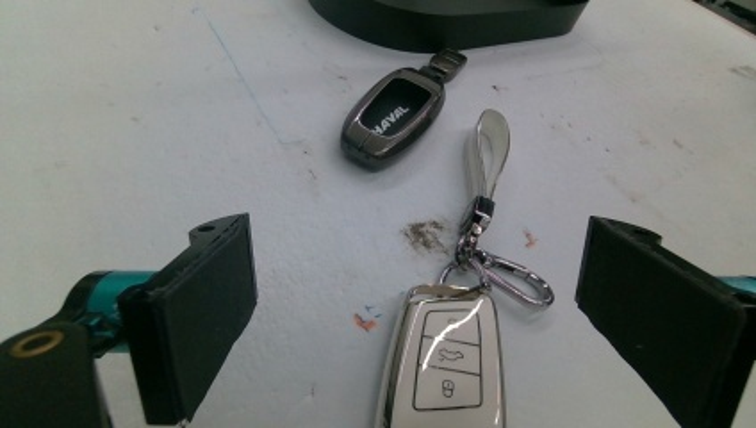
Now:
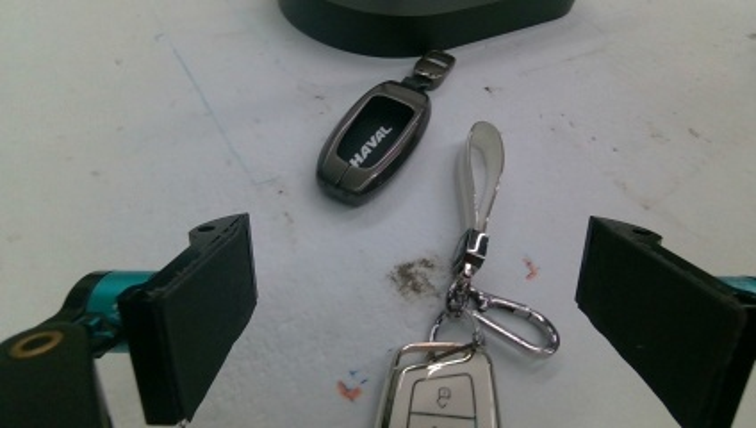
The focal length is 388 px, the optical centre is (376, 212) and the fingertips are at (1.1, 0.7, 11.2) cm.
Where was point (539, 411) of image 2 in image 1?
[534, 355]
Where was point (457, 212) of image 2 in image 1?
[465, 187]
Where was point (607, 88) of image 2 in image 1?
[602, 98]
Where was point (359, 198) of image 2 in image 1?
[378, 163]
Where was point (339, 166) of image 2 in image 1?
[362, 133]
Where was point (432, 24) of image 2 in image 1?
[447, 26]
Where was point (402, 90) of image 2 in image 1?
[419, 76]
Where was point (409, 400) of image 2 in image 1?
[422, 326]
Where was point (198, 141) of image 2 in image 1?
[231, 102]
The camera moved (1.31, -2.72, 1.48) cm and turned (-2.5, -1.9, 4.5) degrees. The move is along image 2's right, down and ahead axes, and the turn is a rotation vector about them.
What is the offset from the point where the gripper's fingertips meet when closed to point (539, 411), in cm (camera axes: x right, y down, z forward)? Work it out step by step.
Same point in image 1: (534, 355)
Lens distortion: small
Corrected for the turn = (534, 355) rotated by (2.5, 1.9, -4.5) degrees = (557, 325)
Disparity in y = 325 − 411 = -86 px
Pixels from centre = 325 − 212 = 113 px
Depth = (focal length × move down − pixels from centre × move ahead) ÷ disparity = (388 × (-2.72) − 113 × 1.48) ÷ (-86) = (-1055.36 − 167.24) ÷ (-86) = -1222.6 ÷ (-86) = 14.2 cm
Right of the camera = (x − centre x) × depth ÷ focal length = (539 − 376) × 14.2 ÷ 388 = 6.0 cm
Down from the camera = (y − centre y) × depth ÷ focal length = (411 − 212) × 14.2 ÷ 388 = 7.3 cm
From the fingertips = (right, down, depth) − fingertips = (6.0, 7.3, 14.2) − (1.1, 0.7, 11.2) = (4.9, 6.6, 3.0) cm
If I closed now, would that point be between the fingertips? no
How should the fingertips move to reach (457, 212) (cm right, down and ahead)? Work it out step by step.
Same point in image 1: (465, 187)
Lens distortion: small
Corrected for the turn = (465, 187) rotated by (2.5, 1.9, -4.5) degrees = (476, 162)
Disparity in y = 162 − 212 = -50 px
Pixels from centre = 162 − 212 = -50 px
Depth = (focal length × move down − pixels from centre × move ahead) ÷ disparity = (388 × (-2.72) − (-50) × 1.48) ÷ (-50) = (-1055.36 − (-74)) ÷ (-50) = -981.36 ÷ (-50) = 19.6 cm
Right of the camera = (x − centre x) × depth ÷ focal length = (457 − 376) × 19.6 ÷ 388 = 4.1 cm
Down from the camera = (y − centre y) × depth ÷ focal length = (212 − 212) × 19.6 ÷ 388 = 0.0 cm
From the fingertips = (right, down, depth) − fingertips = (4.1, 0.0, 19.6) − (1.1, 0.7, 11.2) = (3.0, -0.7, 8.4) cm
If I closed now, would that point be between the fingertips? no
